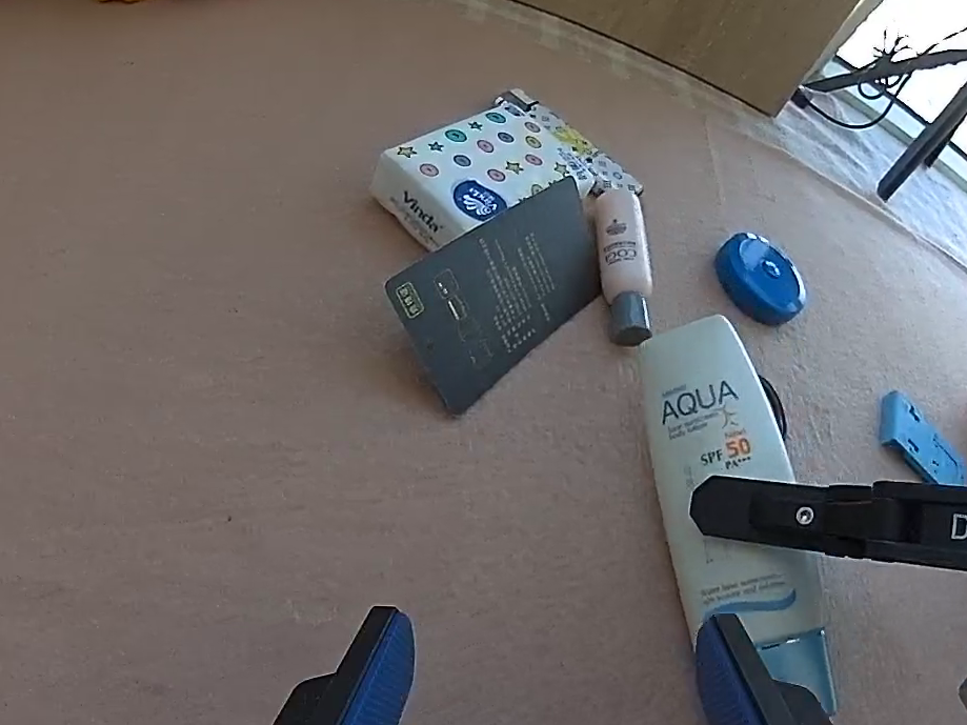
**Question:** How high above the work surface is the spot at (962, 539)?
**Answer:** 103 mm

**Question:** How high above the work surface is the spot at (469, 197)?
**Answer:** 28 mm

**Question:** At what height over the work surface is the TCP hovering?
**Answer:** 57 mm

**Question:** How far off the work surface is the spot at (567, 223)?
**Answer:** 19 mm

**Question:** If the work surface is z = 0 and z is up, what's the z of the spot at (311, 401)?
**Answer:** 0 mm

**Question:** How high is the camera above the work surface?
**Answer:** 179 mm

